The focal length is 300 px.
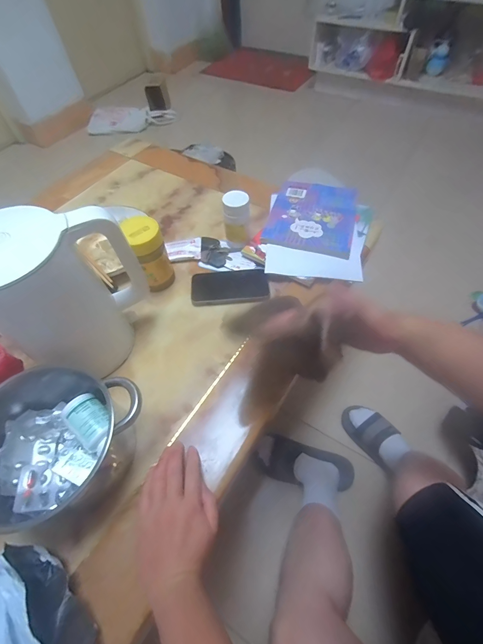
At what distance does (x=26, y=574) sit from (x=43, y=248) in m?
0.37

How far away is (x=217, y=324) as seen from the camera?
0.53m

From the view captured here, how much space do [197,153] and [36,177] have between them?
50.29 inches

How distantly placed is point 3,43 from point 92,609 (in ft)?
7.79

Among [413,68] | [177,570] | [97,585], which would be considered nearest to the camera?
[177,570]

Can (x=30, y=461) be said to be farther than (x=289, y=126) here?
No

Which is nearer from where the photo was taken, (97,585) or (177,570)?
(177,570)

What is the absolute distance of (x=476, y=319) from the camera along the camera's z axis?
3.751 feet

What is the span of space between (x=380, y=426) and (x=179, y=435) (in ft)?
2.20

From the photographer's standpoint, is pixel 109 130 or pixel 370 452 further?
pixel 109 130

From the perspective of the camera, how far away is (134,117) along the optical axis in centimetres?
184.8

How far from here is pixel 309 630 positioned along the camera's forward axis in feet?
1.35

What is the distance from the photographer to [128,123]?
186.0 centimetres

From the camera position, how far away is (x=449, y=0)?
1.51 metres

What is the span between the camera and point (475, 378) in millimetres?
317

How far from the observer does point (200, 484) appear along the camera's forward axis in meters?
0.39

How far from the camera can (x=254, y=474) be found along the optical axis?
858 mm

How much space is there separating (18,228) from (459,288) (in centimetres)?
172.7

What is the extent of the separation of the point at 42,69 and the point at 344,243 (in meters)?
2.12

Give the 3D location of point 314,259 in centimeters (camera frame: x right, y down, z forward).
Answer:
(14.4, -12.3, 59.0)

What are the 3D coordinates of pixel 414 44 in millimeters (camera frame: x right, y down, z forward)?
(960, -1540, 1665)

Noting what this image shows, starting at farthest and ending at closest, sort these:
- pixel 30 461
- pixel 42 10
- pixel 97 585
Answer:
pixel 42 10
pixel 30 461
pixel 97 585

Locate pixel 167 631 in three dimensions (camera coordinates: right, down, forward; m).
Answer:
(-0.069, 0.291, 0.282)
